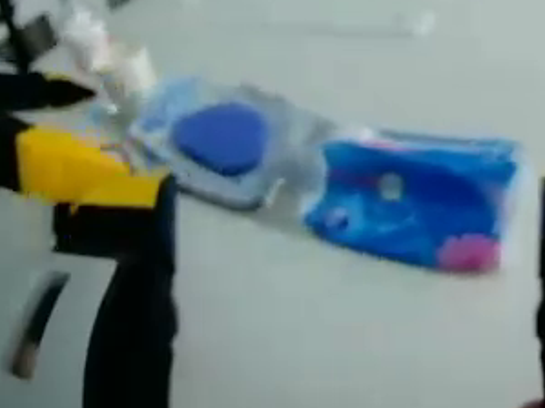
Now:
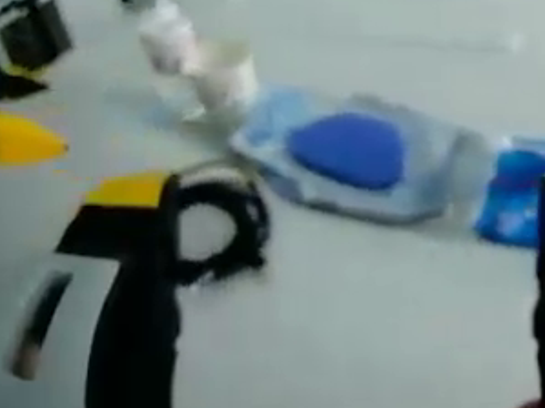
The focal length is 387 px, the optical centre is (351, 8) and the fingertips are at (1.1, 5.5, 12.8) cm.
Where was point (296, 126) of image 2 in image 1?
[183, 115]
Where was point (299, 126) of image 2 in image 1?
[186, 115]
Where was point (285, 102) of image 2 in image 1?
[179, 94]
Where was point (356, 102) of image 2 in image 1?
[241, 92]
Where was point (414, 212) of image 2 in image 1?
[252, 199]
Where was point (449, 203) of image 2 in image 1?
[272, 191]
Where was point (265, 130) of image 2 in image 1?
[159, 119]
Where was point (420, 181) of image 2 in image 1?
[271, 170]
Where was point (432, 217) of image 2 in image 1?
[261, 205]
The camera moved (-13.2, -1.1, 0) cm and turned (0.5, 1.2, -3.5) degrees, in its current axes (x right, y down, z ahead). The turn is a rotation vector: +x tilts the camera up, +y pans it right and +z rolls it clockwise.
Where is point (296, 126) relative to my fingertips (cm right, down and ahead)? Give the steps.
In image 1: (183, 115)
Lens distortion: too large to triangulate
Estimated depth ~ 36.1 cm
Right of the camera ~ -5.3 cm
Down from the camera ~ 11.4 cm
From the fingertips = (right, down, depth) - fingertips = (-5.3, 11.4, 36.1) - (1.1, 5.5, 12.8) = (-6.4, 5.9, 23.3) cm
Between the fingers? no
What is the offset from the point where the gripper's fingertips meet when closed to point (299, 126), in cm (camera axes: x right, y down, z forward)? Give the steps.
In image 1: (186, 115)
Lens distortion: too large to triangulate
Estimated depth ~ 36.0 cm
Right of the camera ~ -5.0 cm
Down from the camera ~ 11.4 cm
From the fingertips = (right, down, depth) - fingertips = (-5.0, 11.4, 36.0) - (1.1, 5.5, 12.8) = (-6.1, 5.9, 23.2) cm
Between the fingers? no
